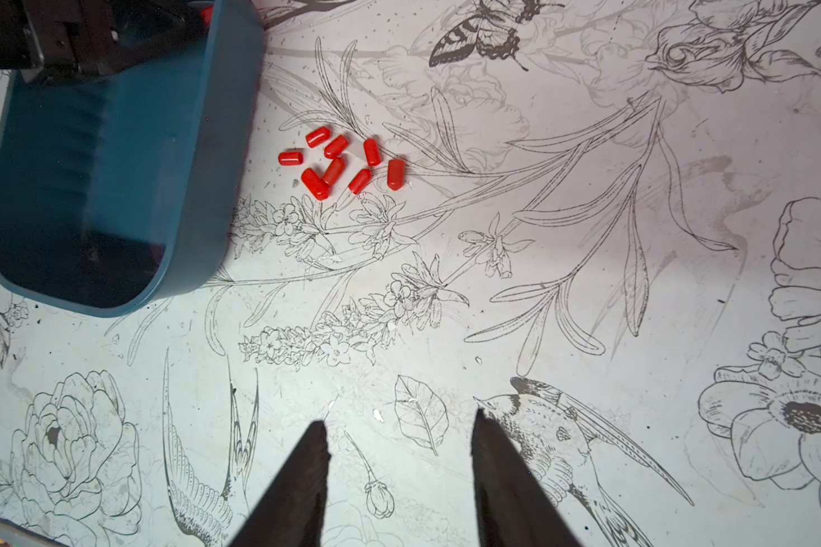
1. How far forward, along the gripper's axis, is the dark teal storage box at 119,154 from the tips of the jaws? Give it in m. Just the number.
0.249
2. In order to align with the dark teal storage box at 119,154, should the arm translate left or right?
left
